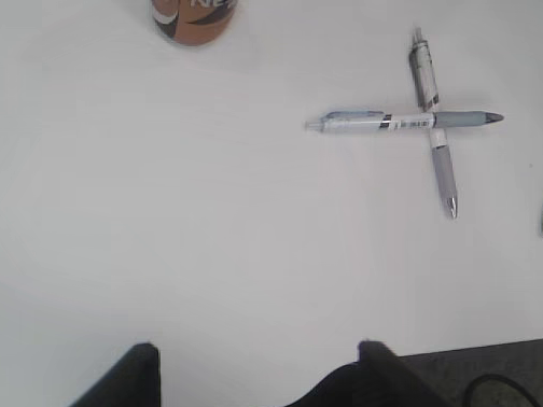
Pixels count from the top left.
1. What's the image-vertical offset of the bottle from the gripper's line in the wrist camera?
Up by 3.2 inches.
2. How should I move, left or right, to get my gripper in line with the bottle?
Left.
